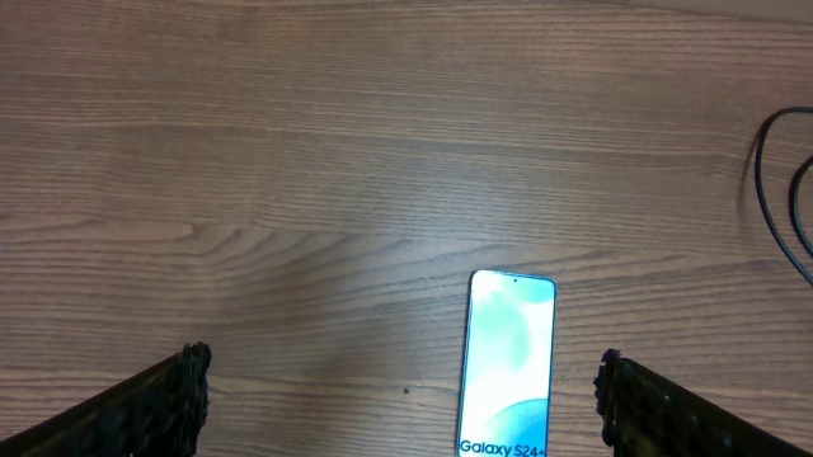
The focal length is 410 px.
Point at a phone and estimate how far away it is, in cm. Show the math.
Location: (512, 298)
Edge pixels: (464, 362), (550, 368)
Size in pixels = √((550 − 464)² + (368 − 362)²) = 86 px
Actual size ≈ 7.4 cm
Depth = focal length × actual size ÷ size in pixels = 410 × 7.4 ÷ 86 = 35.3 cm
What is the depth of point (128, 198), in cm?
34.6
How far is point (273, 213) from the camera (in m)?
0.35
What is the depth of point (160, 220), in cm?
34.6
